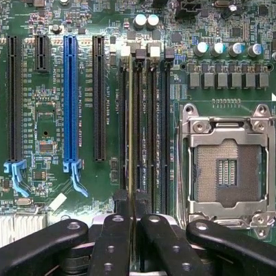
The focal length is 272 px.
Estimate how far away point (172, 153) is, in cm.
20.1
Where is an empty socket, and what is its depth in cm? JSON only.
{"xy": [226, 170], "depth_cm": 20.1}
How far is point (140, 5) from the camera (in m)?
0.20
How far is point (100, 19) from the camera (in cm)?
20.1
